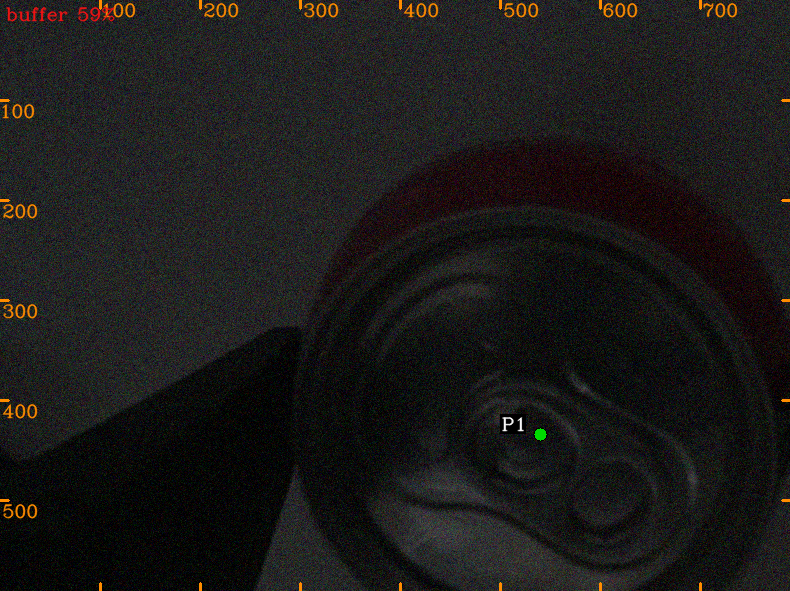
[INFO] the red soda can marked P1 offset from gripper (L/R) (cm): left by 0.3
